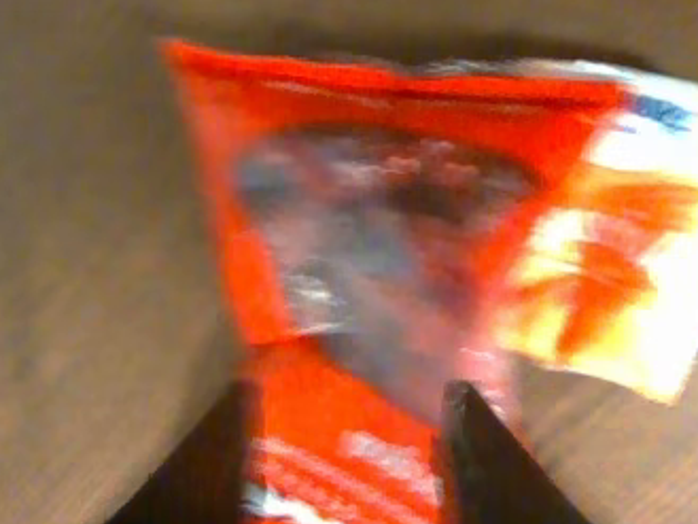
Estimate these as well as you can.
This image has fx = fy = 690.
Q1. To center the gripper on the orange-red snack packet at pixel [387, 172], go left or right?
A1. right

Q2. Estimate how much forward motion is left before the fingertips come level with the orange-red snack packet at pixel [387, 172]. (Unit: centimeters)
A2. approx. 10.0 centimeters

